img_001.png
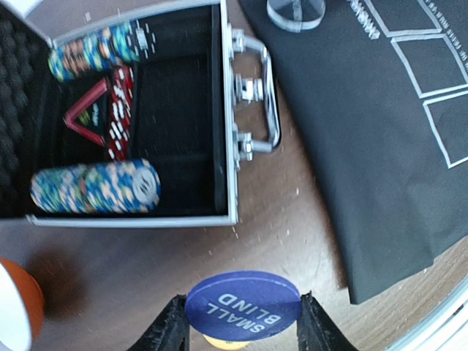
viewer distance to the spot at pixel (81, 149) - 21.1 cm.
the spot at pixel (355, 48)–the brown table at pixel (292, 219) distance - 18.0 cm.
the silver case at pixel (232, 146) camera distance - 17.5 cm.
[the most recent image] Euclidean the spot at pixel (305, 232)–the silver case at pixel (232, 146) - 9.3 cm.
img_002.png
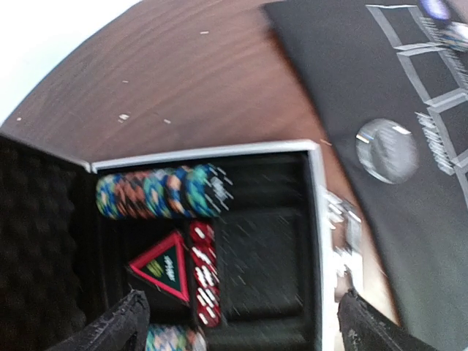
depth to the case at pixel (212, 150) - 20.1 cm.
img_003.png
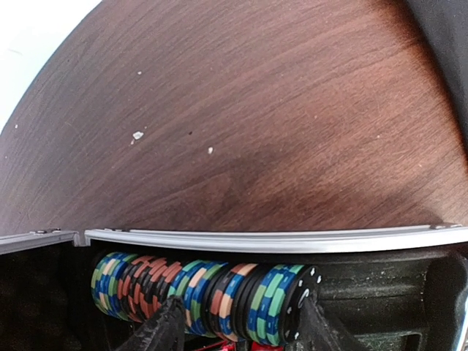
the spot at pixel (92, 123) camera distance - 16.6 cm.
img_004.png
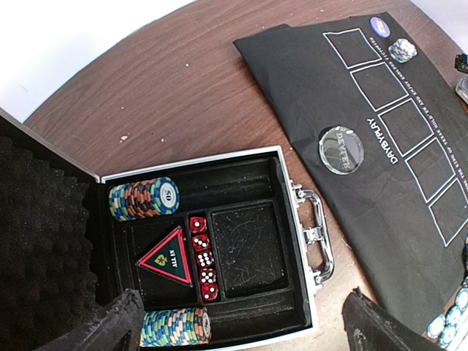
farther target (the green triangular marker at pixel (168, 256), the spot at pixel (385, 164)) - The spot at pixel (385, 164).
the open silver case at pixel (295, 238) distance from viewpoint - 23.7 cm.
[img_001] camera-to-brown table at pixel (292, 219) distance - 20.0 cm.
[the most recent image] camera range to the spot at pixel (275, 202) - 26.3 cm.
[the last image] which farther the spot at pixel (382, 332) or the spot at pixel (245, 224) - The spot at pixel (245, 224).
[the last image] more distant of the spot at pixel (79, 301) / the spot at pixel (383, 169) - The spot at pixel (383, 169).
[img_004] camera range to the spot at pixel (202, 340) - 20.5 cm.
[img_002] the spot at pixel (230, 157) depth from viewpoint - 20.2 cm.
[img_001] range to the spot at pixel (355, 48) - 20.2 cm.
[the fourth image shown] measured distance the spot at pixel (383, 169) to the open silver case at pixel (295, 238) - 16.6 cm.
